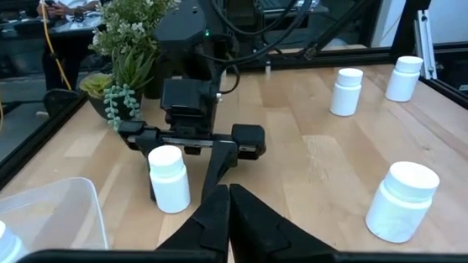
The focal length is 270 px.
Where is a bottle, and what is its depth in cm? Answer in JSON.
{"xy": [409, 185], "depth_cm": 22.6}
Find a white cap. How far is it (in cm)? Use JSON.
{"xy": [349, 75], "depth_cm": 42.9}
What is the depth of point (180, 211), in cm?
31.6
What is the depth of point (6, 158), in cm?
40.7
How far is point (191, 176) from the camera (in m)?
0.37
